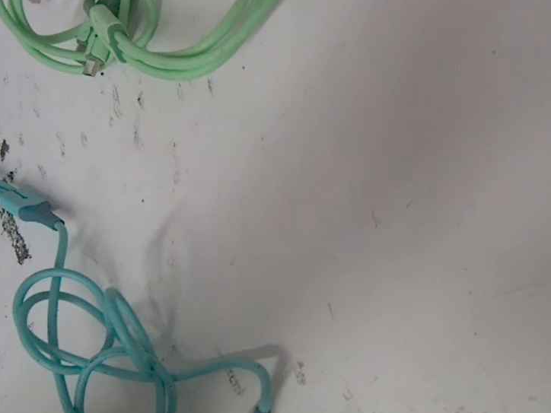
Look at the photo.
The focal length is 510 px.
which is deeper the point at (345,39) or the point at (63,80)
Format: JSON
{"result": "point at (63,80)"}

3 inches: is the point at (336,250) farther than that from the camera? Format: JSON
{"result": true}

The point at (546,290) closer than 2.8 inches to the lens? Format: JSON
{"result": false}

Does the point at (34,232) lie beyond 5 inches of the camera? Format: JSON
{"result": true}

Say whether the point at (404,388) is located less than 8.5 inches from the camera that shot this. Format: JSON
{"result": true}

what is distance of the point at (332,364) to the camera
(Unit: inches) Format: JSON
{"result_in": 7.1}

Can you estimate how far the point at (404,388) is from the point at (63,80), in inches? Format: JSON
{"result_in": 8.7}

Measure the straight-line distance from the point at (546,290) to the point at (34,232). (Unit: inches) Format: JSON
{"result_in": 9.8}

